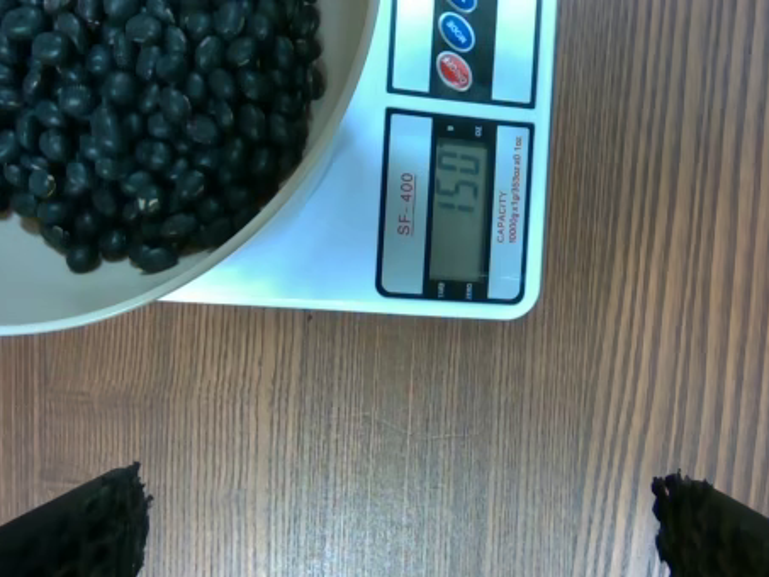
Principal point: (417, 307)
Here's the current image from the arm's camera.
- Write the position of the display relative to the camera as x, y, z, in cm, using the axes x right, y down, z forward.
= (1.6, -2.0, 20.2)
